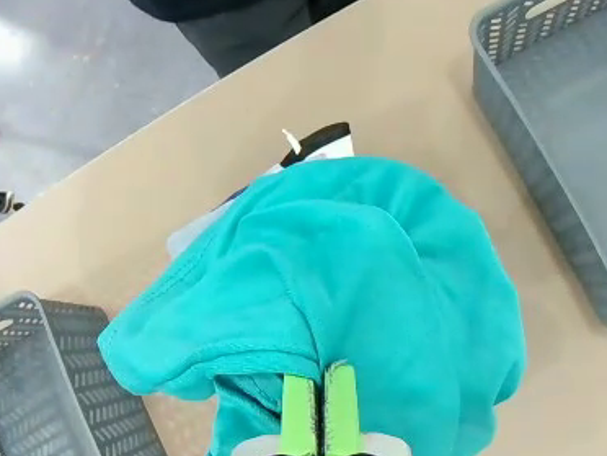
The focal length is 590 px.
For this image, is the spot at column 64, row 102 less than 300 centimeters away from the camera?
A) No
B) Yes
B
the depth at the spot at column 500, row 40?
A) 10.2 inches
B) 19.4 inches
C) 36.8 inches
B
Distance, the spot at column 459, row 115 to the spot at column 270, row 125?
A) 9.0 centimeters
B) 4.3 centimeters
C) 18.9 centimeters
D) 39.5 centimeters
C
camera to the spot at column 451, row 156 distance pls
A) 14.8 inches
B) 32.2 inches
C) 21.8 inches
C
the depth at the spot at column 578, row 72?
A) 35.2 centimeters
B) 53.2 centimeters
B
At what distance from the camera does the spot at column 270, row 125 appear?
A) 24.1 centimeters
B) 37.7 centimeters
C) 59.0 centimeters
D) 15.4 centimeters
C
